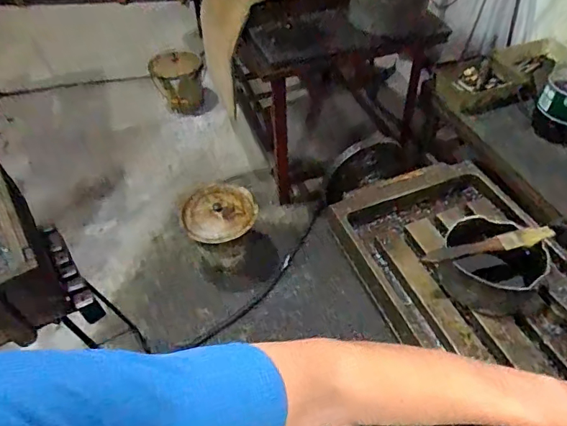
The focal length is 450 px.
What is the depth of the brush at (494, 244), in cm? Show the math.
Opposite edges: (428, 252), (566, 229)
True size across the view ≈ 15.8 cm
Size in the image = √((566 - 428)² + (252 - 229)²) = 140 px
Distance = focal length · true size / size in the image = 450 · 15.8 / 140 = 50.8 cm
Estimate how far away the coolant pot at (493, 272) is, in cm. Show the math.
Opposite edges: (437, 266), (550, 265)
True size across the view ≈ 13.2 cm
Size in the image = √((550 - 437)² + (266 - 265)²) = 113 px
Distance = focal length · true size / size in the image = 450 · 13.2 / 113 = 52.6 cm
